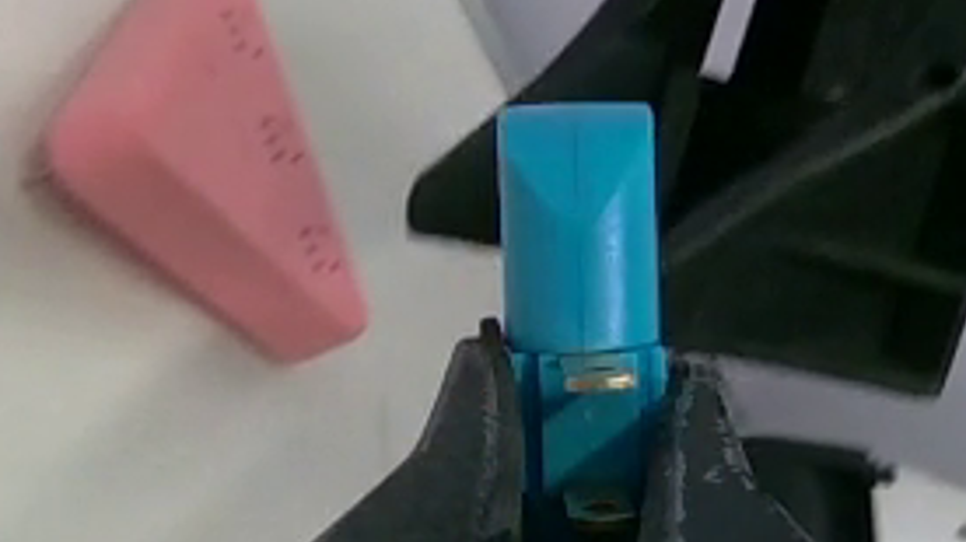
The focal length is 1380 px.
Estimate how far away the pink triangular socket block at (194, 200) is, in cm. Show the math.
Real size ~ 11.6 cm
Endpoints: (125, 13), (245, 338)
Apparent size = sqrt((245 - 125)**2 + (338 - 13)**2) = 346 px
Distance from the camera = focal length * real size / apparent size = 1380 * 11.6 / 346 = 46.3 cm
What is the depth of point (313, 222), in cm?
49.1
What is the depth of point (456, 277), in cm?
62.9
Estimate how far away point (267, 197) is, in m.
0.464
